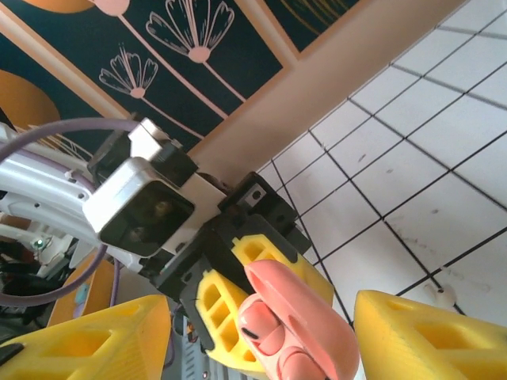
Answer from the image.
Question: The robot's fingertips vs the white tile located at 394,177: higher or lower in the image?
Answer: The robot's fingertips are lower in the image.

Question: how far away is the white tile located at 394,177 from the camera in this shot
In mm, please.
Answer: 435 mm from the camera.

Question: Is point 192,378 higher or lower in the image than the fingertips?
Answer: Point 192,378 is lower in the image.

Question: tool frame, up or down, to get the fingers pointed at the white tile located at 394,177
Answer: Go down.

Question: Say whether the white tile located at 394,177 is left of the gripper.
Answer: No

